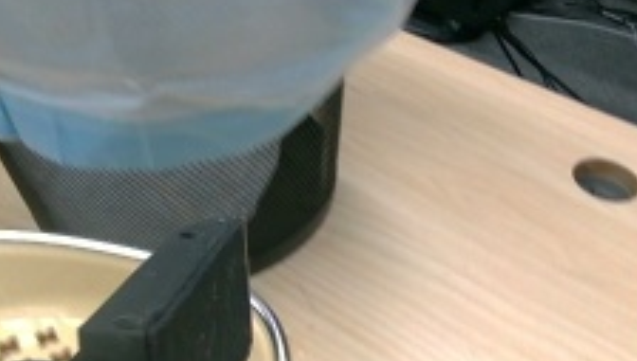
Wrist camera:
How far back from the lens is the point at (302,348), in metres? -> About 0.325 metres
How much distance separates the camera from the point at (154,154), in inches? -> About 10.4 inches
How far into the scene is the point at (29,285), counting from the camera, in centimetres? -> About 21.3 centimetres
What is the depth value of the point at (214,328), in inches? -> About 3.3 inches
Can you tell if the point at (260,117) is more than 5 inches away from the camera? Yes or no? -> Yes
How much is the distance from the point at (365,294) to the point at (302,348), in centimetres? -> About 5.0 centimetres
